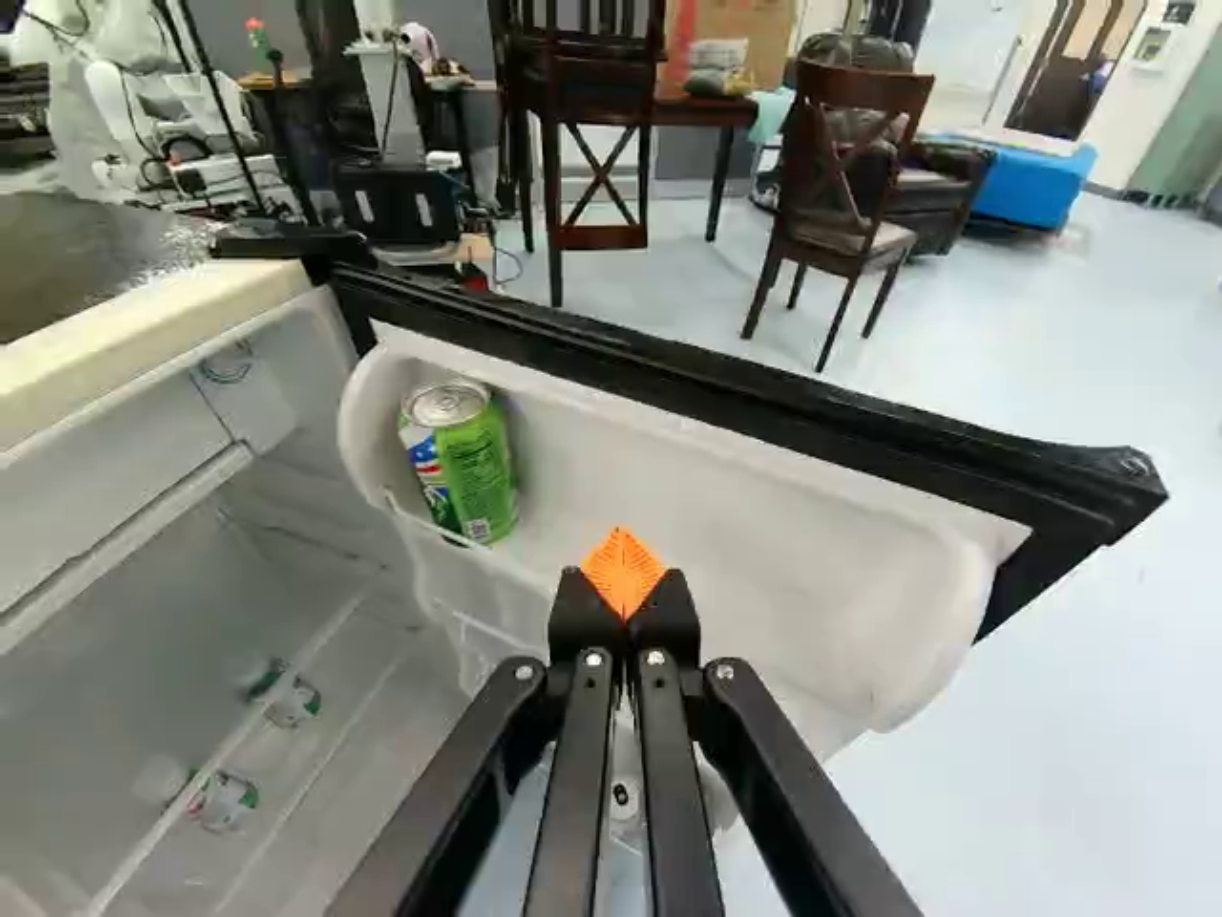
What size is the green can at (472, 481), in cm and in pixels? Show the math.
True size ≈ 12.1 cm
Edges: (433, 384), (496, 540)
Size in the image = √((496 - 433)² + (540 - 384)²) = 168 px
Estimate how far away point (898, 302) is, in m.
2.306
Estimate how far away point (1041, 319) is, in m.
2.275
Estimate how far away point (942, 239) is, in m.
2.575
